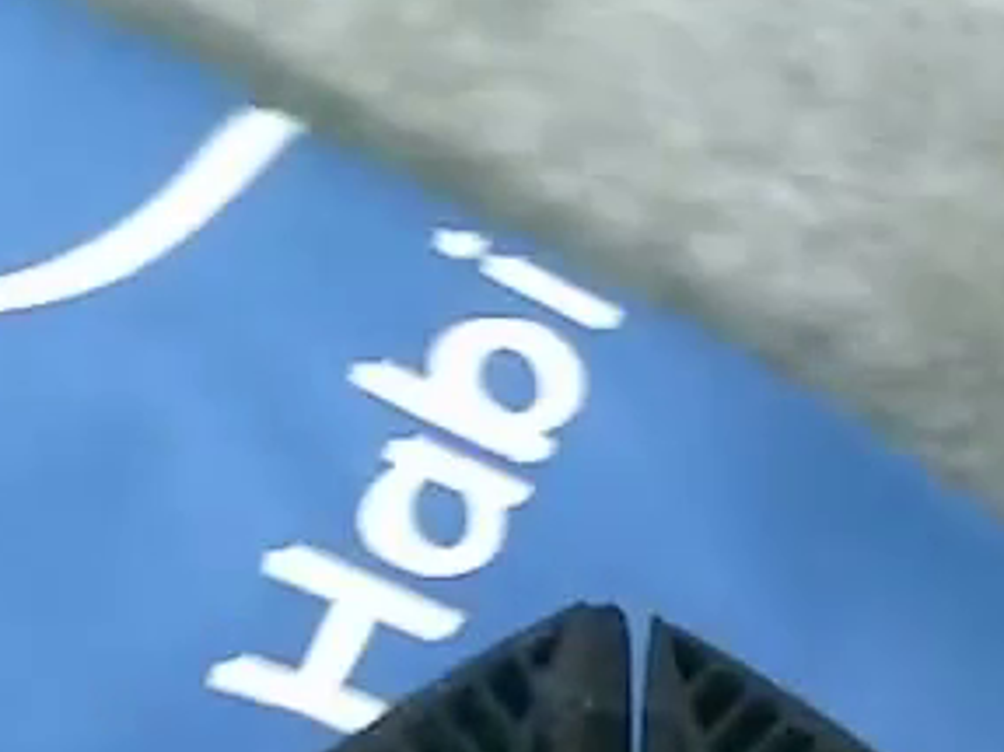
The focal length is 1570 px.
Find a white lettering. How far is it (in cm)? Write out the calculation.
Position in the image: (407, 508)
Edges: (374, 483), (500, 543)
Span in pixels = √((500 − 374)² + (543 − 483)²) = 140 px
Physical span ≈ 1.5 cm
Depth = focal length × physical span ÷ span in pixels = 1570 × 1.5 ÷ 140 = 16.8 cm
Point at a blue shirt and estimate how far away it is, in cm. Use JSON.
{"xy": [8, 613], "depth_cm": 16.4}
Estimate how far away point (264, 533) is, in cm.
16.5
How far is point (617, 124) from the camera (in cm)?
16.3
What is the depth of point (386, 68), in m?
0.160
